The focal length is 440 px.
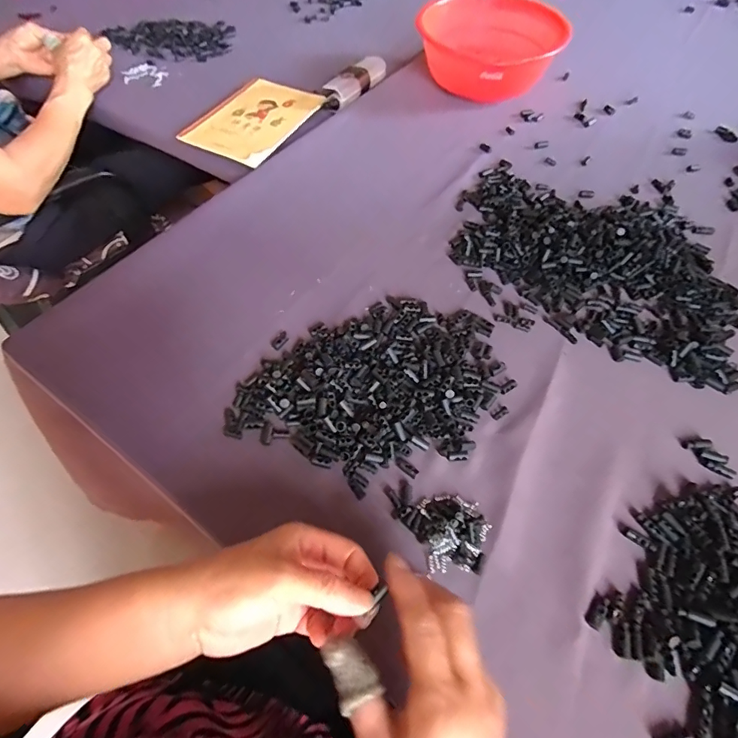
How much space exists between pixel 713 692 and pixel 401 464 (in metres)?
0.277

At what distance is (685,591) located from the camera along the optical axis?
0.352 m

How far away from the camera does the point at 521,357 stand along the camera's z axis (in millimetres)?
473

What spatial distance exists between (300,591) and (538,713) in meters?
0.208

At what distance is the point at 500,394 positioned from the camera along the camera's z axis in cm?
44.5

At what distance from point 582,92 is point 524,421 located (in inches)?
26.79

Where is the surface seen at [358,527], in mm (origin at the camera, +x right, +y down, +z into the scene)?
(-9, 136, 376)

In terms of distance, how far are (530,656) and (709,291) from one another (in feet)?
1.526

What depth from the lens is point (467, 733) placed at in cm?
22.1

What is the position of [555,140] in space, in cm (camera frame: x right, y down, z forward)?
(29.5, -36.0, 69.6)

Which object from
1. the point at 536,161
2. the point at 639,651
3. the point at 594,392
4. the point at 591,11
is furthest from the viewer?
the point at 591,11

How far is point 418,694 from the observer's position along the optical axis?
0.226 meters

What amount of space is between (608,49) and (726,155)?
366mm

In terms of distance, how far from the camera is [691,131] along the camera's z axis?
0.724 m

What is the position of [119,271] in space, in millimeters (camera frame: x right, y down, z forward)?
(-288, -113, 509)

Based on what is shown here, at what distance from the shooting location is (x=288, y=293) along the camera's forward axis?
1.670 ft

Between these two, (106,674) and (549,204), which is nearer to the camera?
(106,674)

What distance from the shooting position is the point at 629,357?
18.77 inches

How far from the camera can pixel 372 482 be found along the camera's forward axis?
394 mm

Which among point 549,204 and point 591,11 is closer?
point 549,204

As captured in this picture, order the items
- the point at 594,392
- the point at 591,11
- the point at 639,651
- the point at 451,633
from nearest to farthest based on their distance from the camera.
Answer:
the point at 451,633 → the point at 639,651 → the point at 594,392 → the point at 591,11

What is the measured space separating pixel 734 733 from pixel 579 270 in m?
0.434

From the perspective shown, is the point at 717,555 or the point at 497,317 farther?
the point at 497,317
